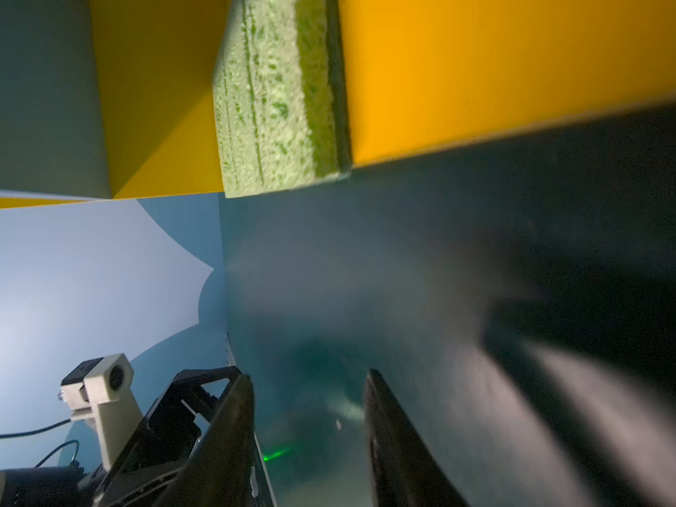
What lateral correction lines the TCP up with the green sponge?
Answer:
0.7 cm left.
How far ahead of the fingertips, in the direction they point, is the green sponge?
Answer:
7.4 cm.
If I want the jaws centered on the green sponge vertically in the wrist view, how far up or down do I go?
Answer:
6.8 cm up.
